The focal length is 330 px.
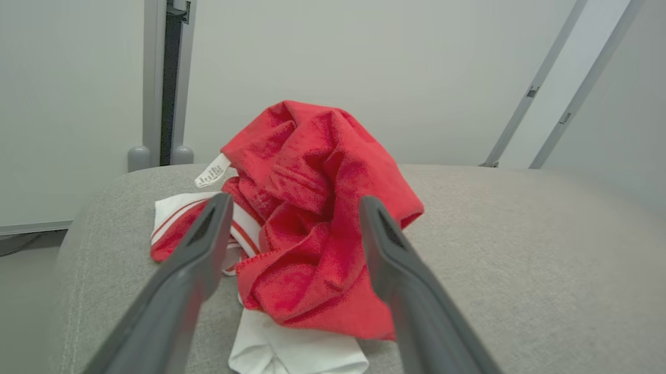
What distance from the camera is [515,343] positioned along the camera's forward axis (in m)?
0.237

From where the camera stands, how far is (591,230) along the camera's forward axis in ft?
1.477

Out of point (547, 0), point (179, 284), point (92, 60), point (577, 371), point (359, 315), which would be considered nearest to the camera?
point (179, 284)

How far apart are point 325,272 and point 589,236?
0.428 m

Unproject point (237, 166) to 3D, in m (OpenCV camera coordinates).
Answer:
(-0.064, -0.013, 0.209)

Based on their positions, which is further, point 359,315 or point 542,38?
point 542,38

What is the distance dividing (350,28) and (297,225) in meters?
0.579

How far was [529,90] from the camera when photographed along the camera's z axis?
107.1 centimetres

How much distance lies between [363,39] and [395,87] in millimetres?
158

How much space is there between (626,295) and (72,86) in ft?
2.458

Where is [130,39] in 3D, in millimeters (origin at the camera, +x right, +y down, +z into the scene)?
(-315, -230, 467)

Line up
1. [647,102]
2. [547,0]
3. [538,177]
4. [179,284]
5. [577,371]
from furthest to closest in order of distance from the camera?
[547,0] → [647,102] → [538,177] → [577,371] → [179,284]

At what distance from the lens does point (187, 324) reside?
68 millimetres

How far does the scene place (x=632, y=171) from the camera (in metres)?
0.821

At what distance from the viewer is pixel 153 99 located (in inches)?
21.04

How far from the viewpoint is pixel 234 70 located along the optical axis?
579 millimetres

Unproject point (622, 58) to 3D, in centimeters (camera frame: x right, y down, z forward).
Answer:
(70.1, -31.3, 82.5)

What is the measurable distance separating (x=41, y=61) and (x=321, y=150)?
51.1 cm

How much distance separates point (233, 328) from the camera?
0.193 metres

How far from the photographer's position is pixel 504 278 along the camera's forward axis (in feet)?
0.989

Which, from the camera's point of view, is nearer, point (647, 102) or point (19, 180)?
point (19, 180)

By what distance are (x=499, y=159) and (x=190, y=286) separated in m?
1.258

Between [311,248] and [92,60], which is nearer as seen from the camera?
[311,248]
